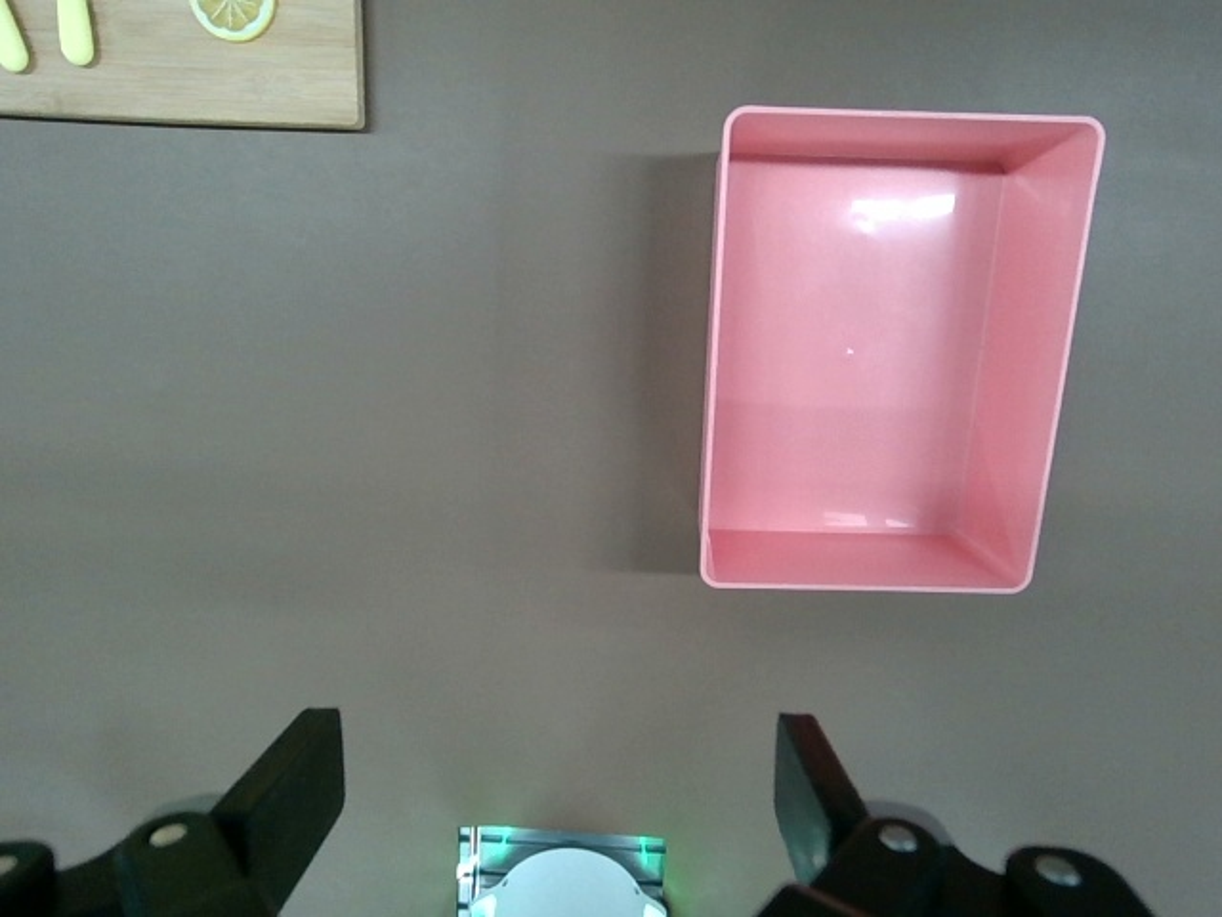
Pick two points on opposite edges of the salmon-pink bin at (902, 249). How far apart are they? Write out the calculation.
Actual size ≈ 32.0 cm
Edges: (887, 589), (913, 114)
Size in the image = √((913 - 887)² + (589 - 114)²) = 476 px
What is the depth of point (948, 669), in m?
0.650
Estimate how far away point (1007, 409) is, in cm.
55.5
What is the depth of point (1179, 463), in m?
0.605
